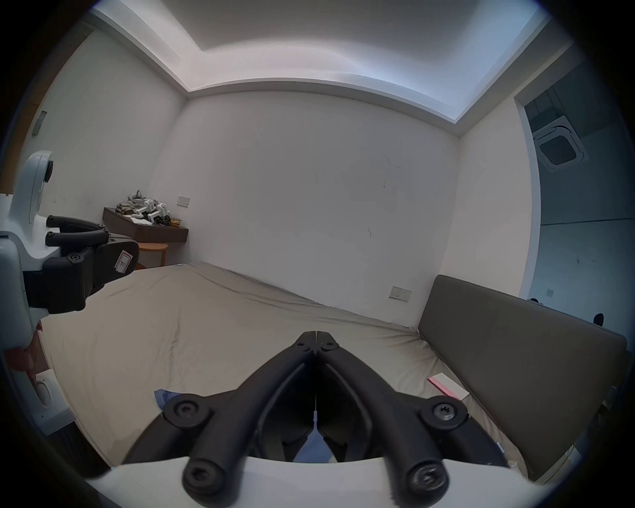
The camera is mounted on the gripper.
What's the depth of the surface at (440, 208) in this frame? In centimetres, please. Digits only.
133.6
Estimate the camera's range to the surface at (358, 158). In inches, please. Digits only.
54.6
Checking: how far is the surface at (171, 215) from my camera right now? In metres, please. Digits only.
1.583
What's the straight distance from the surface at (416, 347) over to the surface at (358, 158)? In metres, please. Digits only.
1.476
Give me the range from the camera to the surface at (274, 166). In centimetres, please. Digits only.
145.5
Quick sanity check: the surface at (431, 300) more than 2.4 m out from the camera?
no
